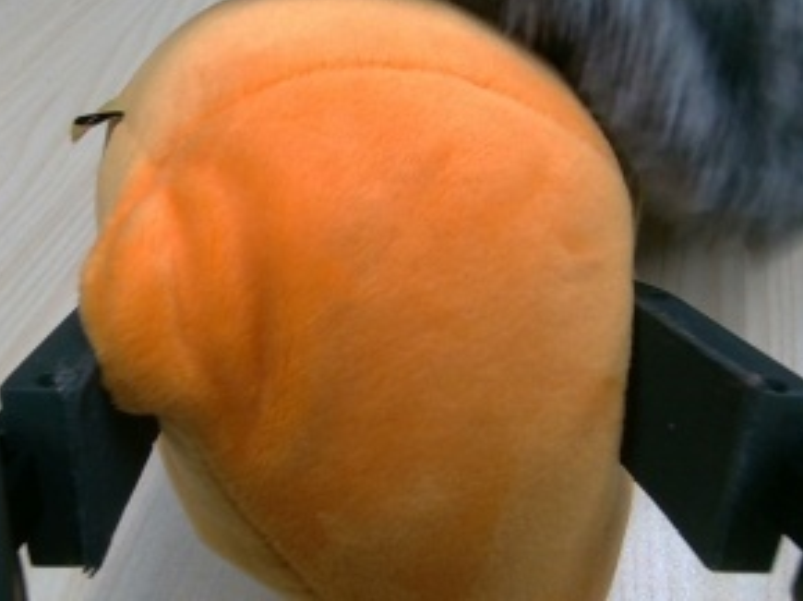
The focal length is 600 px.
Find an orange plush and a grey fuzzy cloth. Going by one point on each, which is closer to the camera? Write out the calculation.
Orange plush: at (355, 289), depth ≈ 6.6 cm
Grey fuzzy cloth: at (718, 42), depth ≈ 9.5 cm
Comparison: 6.6 < 9.5
Answer: orange plush
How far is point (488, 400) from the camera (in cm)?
6.9
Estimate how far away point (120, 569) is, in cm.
15.9
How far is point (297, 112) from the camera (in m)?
0.067
